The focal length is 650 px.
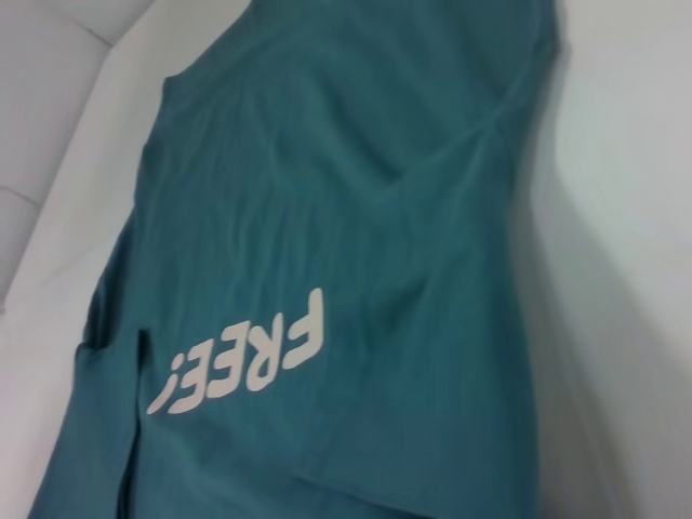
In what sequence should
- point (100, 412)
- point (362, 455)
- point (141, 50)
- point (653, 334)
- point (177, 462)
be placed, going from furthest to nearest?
point (141, 50) → point (100, 412) → point (177, 462) → point (362, 455) → point (653, 334)

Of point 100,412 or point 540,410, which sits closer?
point 540,410

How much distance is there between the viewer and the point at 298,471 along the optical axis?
0.34 meters

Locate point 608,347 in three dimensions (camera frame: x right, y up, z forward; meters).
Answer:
(0.098, -0.033, 0.253)

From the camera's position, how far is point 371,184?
0.41 meters

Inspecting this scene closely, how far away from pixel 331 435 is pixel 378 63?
279 millimetres

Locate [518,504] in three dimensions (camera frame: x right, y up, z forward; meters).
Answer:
(0.060, -0.087, 0.238)

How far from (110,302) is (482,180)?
43.7 centimetres

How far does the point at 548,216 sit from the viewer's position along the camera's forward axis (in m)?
0.30

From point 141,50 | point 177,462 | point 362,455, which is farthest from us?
point 141,50

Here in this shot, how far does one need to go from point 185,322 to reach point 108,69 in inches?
35.27

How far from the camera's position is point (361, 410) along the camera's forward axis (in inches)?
12.60

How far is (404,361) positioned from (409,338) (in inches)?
0.47

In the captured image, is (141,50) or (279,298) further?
(141,50)

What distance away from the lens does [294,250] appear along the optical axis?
0.44 meters

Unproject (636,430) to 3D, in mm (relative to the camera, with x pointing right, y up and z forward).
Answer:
(99, -59, 231)

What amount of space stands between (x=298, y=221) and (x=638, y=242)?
24.7 centimetres

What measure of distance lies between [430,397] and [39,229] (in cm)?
94.5

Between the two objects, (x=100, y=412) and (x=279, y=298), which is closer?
(x=279, y=298)

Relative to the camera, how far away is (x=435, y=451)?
275 mm

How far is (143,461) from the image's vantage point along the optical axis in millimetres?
462

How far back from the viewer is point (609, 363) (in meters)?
0.25

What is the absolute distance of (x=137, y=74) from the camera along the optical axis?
1050mm
